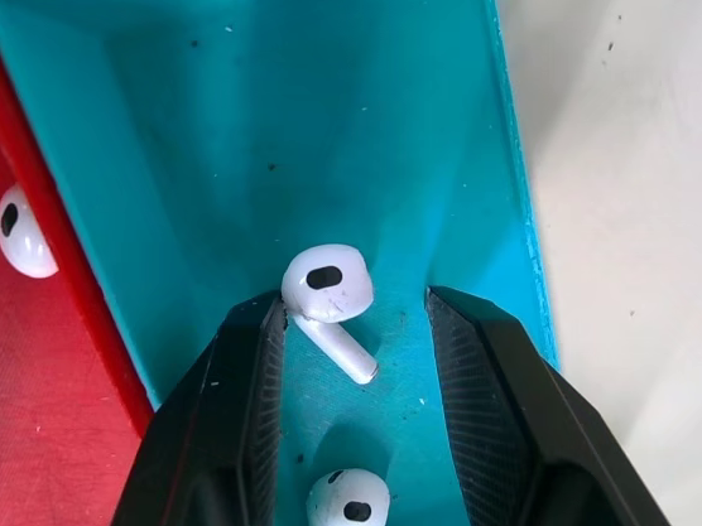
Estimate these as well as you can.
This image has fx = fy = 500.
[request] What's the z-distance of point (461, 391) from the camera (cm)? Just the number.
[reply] 8.3
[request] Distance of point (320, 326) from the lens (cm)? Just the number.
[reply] 9.0
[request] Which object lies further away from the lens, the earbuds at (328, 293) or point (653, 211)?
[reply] point (653, 211)
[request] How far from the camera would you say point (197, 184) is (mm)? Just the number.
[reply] 95
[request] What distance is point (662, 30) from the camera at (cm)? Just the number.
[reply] 9.6
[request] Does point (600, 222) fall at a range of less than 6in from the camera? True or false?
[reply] true
